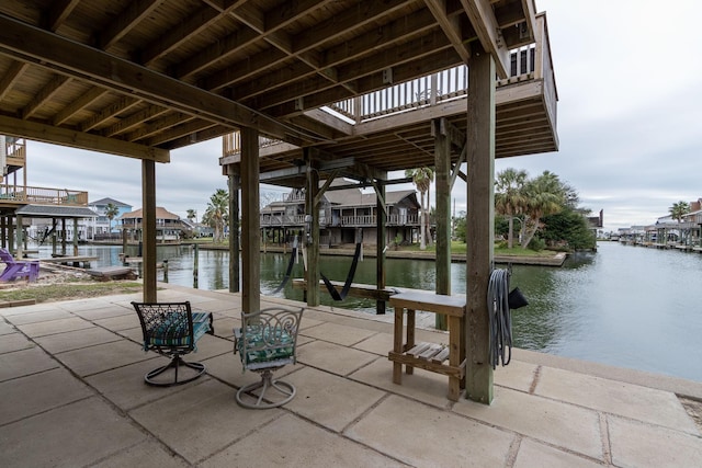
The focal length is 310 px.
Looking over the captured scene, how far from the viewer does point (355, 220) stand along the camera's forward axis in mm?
26422

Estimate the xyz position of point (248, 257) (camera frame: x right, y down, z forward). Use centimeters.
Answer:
(-120, 27, 366)

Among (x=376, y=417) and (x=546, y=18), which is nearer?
(x=376, y=417)

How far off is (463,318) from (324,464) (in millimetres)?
1380

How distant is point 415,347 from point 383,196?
4230mm

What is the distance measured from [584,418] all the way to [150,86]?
13.9 feet

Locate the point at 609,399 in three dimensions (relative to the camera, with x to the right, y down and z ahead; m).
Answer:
(1.91, 1.23, 2.31)

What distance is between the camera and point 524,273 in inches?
574

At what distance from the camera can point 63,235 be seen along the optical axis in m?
18.8

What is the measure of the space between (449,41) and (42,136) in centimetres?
503

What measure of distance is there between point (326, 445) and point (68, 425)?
1.65 m

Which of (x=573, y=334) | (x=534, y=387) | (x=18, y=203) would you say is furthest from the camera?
(x=18, y=203)

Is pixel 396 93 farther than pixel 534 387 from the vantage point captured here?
Yes

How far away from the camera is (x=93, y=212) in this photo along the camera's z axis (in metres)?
16.2

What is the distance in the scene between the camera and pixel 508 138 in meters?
4.63

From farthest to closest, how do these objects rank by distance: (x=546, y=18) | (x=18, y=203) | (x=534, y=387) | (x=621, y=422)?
(x=18, y=203) → (x=546, y=18) → (x=534, y=387) → (x=621, y=422)

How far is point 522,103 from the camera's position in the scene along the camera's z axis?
3.48 m

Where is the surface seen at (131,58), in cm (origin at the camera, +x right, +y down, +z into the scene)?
(-185, -148, 263)

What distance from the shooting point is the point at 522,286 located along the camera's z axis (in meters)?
11.1

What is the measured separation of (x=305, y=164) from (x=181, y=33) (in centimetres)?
315

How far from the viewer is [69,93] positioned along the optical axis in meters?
3.43

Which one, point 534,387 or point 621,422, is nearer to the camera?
point 621,422

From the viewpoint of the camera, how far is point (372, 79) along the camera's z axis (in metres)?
3.10
